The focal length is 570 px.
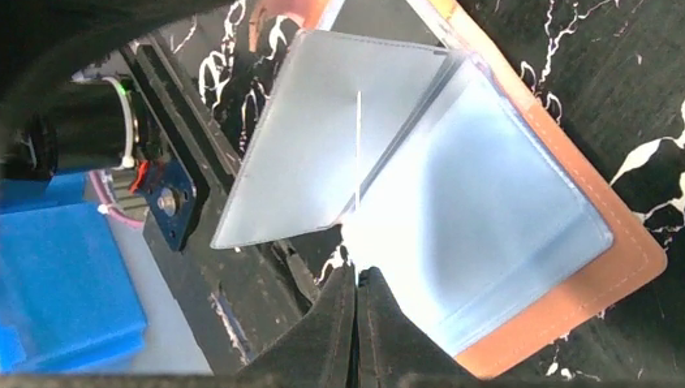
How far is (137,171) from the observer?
1.357ft

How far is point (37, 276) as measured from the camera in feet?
1.479

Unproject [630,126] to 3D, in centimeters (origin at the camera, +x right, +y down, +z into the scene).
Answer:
(7.8, -1.8, 14.9)

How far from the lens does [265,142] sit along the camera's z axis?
0.569 feet

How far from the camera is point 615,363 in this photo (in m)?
0.164

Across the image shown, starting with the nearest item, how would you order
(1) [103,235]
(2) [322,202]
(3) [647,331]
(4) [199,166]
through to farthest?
1. (3) [647,331]
2. (2) [322,202]
3. (4) [199,166]
4. (1) [103,235]

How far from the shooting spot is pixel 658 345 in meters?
0.153

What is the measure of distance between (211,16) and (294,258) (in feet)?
0.457

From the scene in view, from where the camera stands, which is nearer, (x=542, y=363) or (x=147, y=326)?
(x=542, y=363)

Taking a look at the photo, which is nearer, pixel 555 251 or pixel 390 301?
pixel 390 301

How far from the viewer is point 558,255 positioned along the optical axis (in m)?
0.167

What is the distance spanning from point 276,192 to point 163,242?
0.251m

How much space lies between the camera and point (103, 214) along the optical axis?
512 mm

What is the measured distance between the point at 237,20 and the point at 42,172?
16.8cm

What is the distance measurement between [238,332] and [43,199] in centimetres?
25.7

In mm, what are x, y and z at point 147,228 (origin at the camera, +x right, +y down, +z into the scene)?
(-148, 27, 437)

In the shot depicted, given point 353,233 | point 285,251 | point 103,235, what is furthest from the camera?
point 103,235

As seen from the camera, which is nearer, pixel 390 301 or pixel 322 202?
pixel 390 301

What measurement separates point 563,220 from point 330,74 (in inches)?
3.18

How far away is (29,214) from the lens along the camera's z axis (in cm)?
47.9

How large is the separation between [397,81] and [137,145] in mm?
267

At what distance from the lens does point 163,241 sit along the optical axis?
0.416m

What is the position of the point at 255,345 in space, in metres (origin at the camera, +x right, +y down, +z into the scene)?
(-0.052, 0.092, 0.342)
